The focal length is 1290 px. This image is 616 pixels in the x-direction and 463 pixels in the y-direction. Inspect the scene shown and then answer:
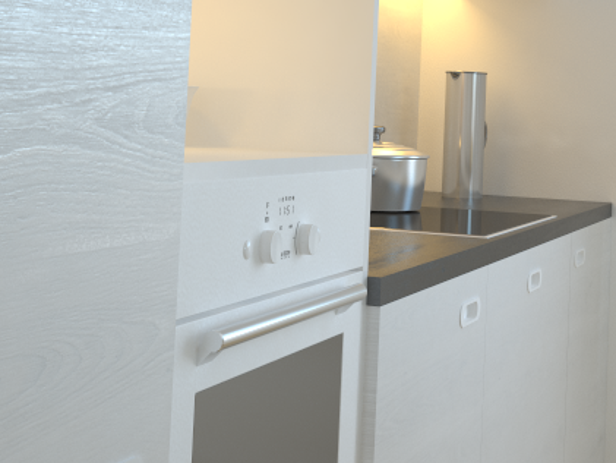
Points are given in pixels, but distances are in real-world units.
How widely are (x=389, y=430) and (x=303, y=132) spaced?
45 cm

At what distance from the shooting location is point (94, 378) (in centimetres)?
115

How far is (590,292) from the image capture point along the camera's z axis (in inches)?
135

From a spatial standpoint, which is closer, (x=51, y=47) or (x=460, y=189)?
(x=51, y=47)

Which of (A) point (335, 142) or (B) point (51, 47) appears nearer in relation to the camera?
(B) point (51, 47)

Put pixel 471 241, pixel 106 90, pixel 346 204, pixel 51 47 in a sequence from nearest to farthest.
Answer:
pixel 51 47
pixel 106 90
pixel 346 204
pixel 471 241

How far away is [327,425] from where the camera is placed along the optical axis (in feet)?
5.71

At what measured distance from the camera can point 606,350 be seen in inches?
146

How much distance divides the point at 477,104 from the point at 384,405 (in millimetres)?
1848

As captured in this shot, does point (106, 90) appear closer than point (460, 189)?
Yes

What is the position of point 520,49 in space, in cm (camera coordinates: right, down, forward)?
(62, -53, 375)

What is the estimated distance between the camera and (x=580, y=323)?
330 cm

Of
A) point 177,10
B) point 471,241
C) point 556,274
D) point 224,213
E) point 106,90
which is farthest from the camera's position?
point 556,274

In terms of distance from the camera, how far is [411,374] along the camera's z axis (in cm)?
200

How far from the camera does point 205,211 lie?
136cm

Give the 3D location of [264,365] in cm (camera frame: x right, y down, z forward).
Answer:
(-5, 15, 154)

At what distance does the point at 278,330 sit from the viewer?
156cm

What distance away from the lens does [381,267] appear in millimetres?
1953

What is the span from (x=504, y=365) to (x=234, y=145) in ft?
2.99

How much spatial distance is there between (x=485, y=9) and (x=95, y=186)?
2.82m

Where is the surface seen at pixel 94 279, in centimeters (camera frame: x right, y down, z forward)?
(-18, 4, 114)

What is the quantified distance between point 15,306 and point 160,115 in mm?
260

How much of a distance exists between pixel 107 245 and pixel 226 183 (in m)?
0.27
